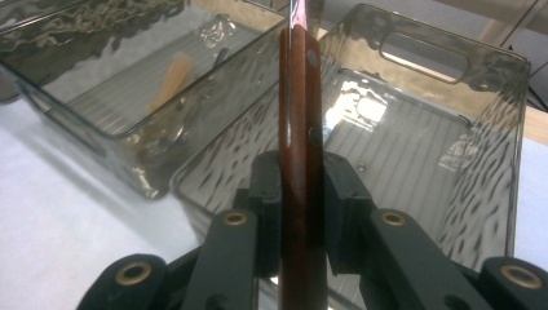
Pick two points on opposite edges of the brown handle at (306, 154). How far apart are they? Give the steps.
Actual size ≈ 1.2 cm
Opposite edges: (279, 154), (322, 154)
Apparent size = 322 - 279 = 43 px
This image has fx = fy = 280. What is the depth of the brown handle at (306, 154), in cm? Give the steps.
Depth = focal length * actual size / apparent size = 280 * 1.2 / 43 = 7.8 cm
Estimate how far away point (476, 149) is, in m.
0.239
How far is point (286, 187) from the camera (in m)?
0.076
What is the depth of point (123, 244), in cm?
19.3
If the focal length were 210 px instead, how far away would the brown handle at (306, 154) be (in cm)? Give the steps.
Depth = focal length * actual size / apparent size = 210 * 1.2 / 43 = 5.9 cm
